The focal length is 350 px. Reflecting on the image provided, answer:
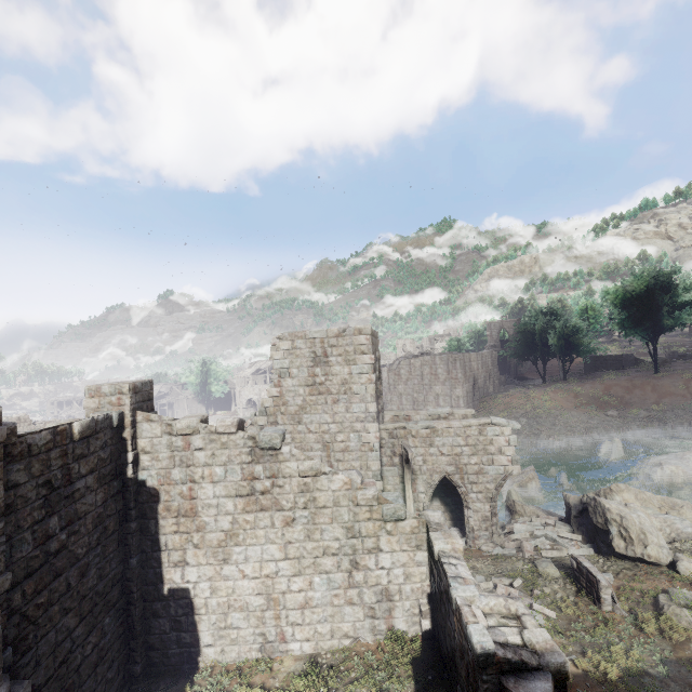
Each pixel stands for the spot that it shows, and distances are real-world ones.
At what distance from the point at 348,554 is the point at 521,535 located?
9.01 m

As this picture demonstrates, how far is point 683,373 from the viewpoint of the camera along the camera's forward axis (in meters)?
38.1

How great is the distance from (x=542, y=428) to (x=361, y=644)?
109ft

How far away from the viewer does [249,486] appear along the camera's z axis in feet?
33.7

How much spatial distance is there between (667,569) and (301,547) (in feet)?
40.0

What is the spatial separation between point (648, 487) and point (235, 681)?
2767 centimetres

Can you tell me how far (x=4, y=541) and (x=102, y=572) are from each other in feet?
11.7

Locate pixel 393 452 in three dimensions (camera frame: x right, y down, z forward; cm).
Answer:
(216, 488, 1586)

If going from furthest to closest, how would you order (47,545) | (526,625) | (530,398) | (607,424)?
(530,398), (607,424), (47,545), (526,625)

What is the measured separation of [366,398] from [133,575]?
9.60 m

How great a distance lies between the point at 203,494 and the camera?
10266 mm

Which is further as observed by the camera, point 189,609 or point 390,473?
point 390,473

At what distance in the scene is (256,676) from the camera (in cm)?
960

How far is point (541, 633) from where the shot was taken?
5.68 metres

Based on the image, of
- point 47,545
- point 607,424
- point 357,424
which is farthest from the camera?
point 607,424

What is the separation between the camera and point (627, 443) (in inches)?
1230

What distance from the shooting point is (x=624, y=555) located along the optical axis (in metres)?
11.9

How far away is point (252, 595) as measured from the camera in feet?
33.3

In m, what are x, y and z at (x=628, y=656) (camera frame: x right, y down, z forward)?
(7.10, 7.81, 8.69)

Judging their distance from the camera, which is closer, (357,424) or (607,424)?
(357,424)

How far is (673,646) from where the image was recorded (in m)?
8.80

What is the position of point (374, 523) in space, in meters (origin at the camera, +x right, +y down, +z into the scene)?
(0.85, 5.30, 10.30)

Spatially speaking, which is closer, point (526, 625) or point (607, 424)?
point (526, 625)
